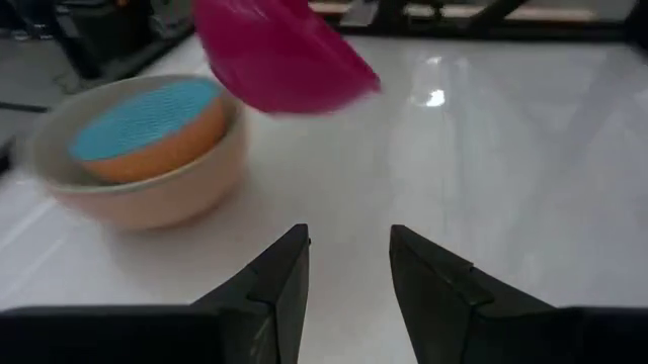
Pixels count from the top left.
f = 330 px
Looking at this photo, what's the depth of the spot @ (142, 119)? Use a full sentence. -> From the viewpoint of this photo, the spot @ (142, 119) is 26.4 cm away.
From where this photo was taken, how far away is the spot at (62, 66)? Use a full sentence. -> Relative to the camera, the spot at (62, 66) sits at a depth of 255.4 cm.
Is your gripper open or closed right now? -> Open, with the fingers apart
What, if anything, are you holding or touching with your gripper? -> I'm not holding or touching anything with my gripper.
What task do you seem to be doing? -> Possibly stacking or sorting colorful dishes on a table
